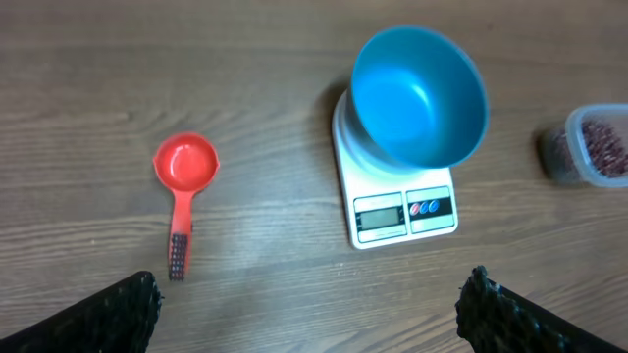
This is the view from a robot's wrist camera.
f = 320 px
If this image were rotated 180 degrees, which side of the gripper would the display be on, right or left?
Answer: left
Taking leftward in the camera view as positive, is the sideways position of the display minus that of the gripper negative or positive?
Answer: negative
